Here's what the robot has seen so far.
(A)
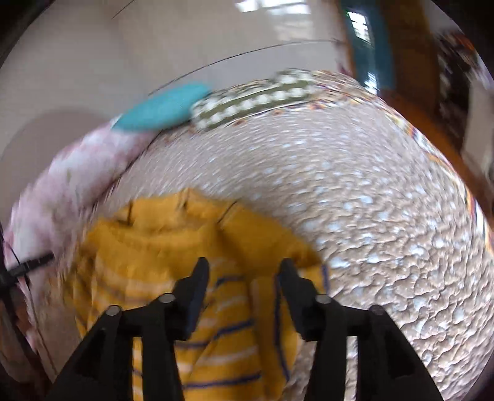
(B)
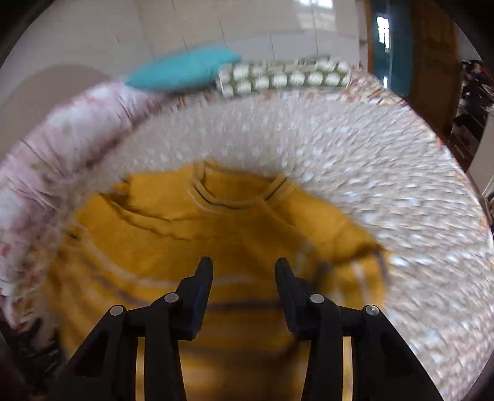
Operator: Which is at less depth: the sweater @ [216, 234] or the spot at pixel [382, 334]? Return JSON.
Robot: {"result": "spot at pixel [382, 334]"}
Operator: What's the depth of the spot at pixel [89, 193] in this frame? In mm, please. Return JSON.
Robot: {"result_mm": 338}
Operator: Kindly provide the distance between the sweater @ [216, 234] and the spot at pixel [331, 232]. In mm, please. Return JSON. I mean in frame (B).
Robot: {"result_mm": 111}
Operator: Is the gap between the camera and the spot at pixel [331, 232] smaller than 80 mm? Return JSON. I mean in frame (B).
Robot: {"result": false}
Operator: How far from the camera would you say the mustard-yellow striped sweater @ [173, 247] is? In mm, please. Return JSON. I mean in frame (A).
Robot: {"result_mm": 232}
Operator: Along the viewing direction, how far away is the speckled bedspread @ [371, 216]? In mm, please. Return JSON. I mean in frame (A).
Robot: {"result_mm": 193}
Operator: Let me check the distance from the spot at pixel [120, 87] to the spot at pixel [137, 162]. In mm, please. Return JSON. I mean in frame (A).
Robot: {"result_mm": 1612}
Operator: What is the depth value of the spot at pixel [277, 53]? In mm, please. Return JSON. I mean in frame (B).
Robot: {"result_mm": 1308}
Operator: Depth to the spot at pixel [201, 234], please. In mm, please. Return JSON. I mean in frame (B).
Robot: {"result_mm": 190}
